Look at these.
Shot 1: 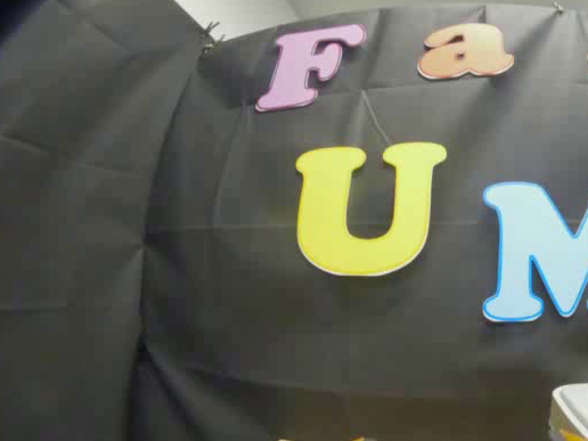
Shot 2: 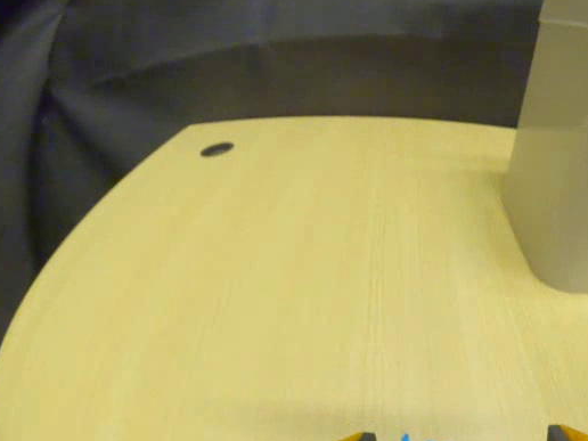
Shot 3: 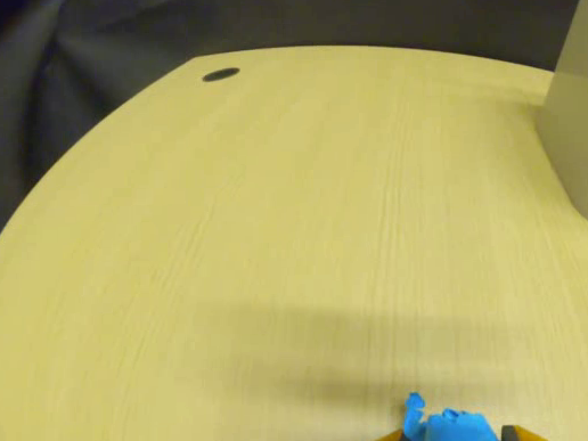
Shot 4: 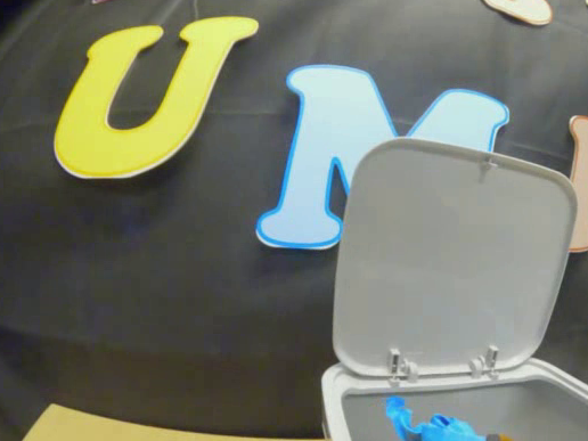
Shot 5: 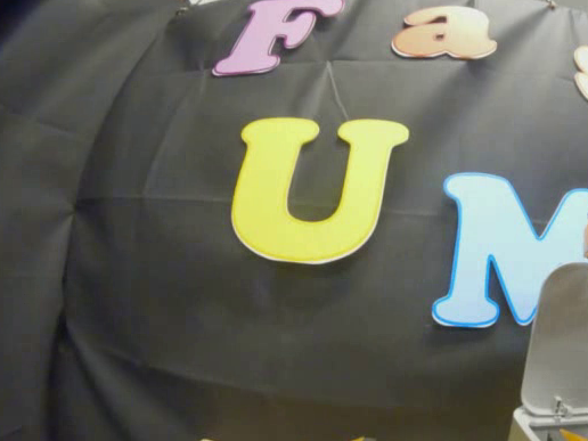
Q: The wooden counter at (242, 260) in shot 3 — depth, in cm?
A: 23.0 centimeters or so.
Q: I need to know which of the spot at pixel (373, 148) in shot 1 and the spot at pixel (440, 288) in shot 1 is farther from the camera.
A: The spot at pixel (373, 148) in shot 1, it's more distant.
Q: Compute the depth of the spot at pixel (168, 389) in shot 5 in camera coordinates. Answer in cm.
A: Maybe 75.3 centimeters.
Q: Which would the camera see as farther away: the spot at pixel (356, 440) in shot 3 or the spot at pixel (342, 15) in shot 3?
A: The spot at pixel (342, 15) in shot 3 is deeper.
